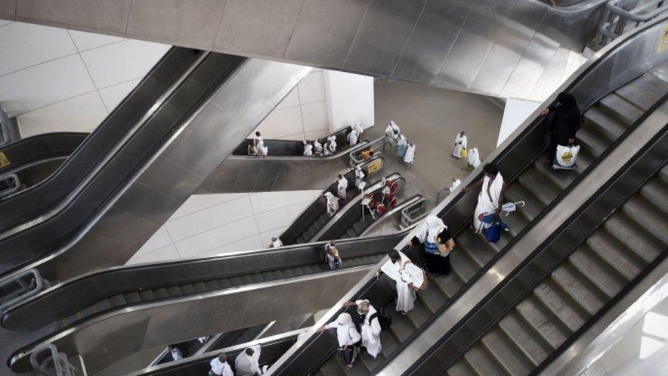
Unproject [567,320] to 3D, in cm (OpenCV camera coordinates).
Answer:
(251, 143, 535)

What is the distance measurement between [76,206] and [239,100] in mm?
3549

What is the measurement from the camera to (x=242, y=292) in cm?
900

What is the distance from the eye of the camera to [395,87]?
794 inches

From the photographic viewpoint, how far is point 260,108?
28.0 ft

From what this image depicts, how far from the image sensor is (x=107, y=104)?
12034mm

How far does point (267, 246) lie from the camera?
1632 centimetres

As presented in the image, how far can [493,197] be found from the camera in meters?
5.97

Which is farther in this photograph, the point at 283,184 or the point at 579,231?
the point at 283,184

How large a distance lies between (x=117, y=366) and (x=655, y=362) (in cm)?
1219

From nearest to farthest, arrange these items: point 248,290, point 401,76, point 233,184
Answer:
1. point 401,76
2. point 248,290
3. point 233,184

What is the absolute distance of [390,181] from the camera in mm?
14495

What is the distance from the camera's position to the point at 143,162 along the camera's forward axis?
8.86m

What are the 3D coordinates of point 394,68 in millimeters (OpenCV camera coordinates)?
(900, -1764, 7353)

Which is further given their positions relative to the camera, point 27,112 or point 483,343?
point 27,112

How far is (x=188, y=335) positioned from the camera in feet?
29.2

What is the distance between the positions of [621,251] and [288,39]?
451 centimetres

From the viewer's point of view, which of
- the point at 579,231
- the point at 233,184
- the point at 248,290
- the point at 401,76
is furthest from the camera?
the point at 233,184

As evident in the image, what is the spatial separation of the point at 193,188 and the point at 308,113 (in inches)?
272

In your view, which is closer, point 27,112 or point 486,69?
point 486,69

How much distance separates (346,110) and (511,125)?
19.0 feet

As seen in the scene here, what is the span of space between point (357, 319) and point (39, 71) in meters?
9.07

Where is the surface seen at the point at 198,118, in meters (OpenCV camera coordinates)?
(-2.25, -1.15, 8.31)
